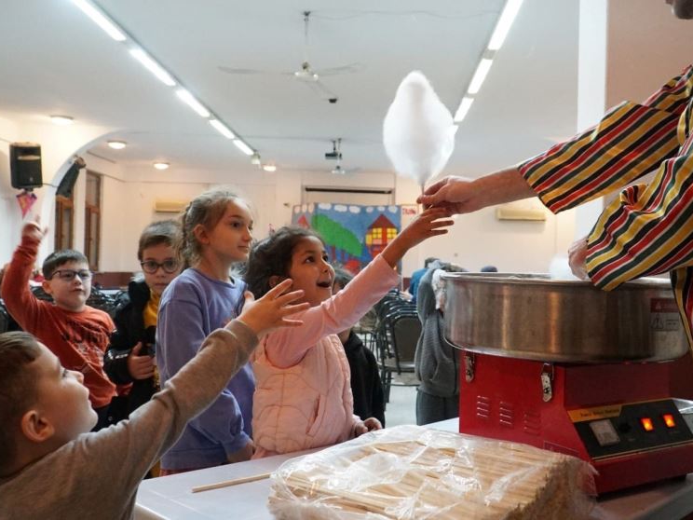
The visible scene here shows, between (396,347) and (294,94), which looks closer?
(396,347)

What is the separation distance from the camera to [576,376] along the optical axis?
112 centimetres

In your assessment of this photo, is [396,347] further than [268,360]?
Yes

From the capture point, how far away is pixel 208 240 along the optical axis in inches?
76.3

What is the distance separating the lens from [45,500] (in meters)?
0.89

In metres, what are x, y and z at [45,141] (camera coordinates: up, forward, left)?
(1.56, 8.18, 3.96)

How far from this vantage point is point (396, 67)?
5763mm

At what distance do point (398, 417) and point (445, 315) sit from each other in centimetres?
404

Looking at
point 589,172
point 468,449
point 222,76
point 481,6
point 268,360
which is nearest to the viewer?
point 468,449

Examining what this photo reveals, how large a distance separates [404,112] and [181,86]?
210 inches

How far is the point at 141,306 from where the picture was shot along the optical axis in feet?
7.74

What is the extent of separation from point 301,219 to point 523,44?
7135mm

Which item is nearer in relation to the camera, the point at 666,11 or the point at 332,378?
the point at 332,378

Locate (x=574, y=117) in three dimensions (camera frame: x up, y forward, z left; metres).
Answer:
(1.72, 7.49, -2.75)

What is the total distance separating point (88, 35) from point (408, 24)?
8.57 ft

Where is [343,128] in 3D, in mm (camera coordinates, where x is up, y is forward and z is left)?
(1787, 8422, 44)

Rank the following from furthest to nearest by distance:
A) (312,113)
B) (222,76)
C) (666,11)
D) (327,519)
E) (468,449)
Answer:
(312,113) → (222,76) → (666,11) → (468,449) → (327,519)

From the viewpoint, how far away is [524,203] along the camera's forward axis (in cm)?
1242

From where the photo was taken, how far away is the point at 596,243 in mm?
1091

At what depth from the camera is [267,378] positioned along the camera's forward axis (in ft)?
4.90

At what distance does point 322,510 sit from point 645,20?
197 centimetres

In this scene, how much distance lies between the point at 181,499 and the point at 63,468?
0.78 ft

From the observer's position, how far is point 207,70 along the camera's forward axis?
19.5ft
